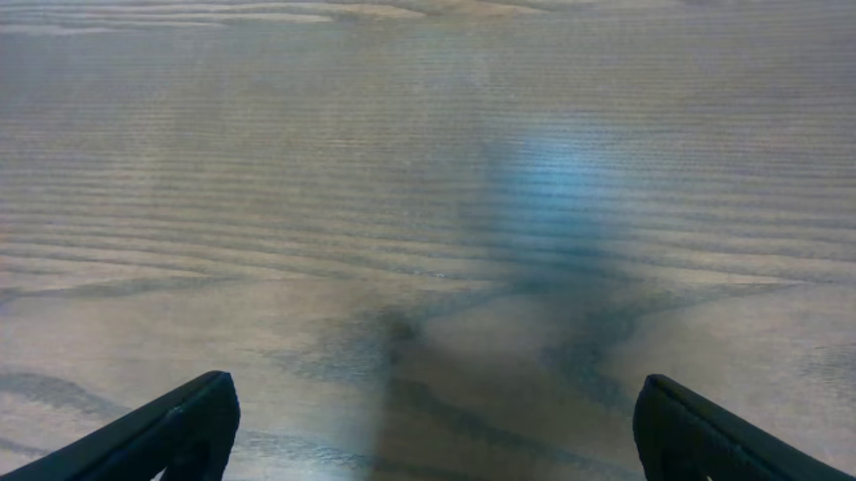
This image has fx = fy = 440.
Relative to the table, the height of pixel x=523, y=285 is 0.000m.
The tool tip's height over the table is 0.087m.
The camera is 0.187m above the table.
